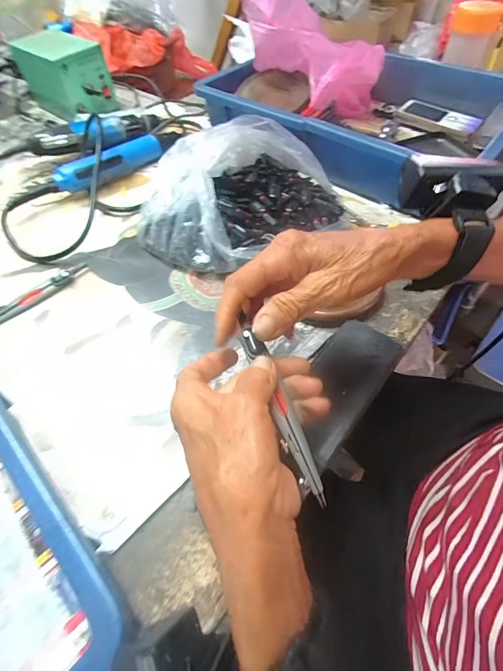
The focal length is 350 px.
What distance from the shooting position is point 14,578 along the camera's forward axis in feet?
0.754

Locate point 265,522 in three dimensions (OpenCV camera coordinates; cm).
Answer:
(0.6, 7.7, 14.3)

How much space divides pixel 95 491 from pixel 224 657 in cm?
17.1

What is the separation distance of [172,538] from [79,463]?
98 mm

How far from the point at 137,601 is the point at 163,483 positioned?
0.236ft

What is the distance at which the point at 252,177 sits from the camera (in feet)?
1.407

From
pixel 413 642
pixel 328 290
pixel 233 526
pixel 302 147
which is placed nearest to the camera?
pixel 233 526

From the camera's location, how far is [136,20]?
31.16 inches

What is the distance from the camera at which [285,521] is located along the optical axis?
0.508 feet

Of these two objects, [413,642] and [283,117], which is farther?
[283,117]

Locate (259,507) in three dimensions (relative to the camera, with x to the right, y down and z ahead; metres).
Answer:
(0.003, 0.070, 0.143)

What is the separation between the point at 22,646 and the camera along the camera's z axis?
210 mm

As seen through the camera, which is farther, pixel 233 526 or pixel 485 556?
pixel 485 556

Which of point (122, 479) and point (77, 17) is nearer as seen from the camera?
point (122, 479)

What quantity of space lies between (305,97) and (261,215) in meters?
0.257

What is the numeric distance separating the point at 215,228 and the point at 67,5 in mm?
803

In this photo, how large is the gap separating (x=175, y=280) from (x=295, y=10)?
426 millimetres

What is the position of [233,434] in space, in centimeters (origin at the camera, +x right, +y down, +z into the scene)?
(-0.8, 4.4, 15.6)

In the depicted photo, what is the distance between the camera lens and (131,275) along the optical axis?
40.4 cm

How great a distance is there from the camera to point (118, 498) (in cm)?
26.4

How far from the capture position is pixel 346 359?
1.029ft

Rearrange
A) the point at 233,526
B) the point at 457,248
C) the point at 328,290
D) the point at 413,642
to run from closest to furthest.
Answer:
the point at 233,526 → the point at 328,290 → the point at 457,248 → the point at 413,642

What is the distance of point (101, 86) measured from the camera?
0.608 metres
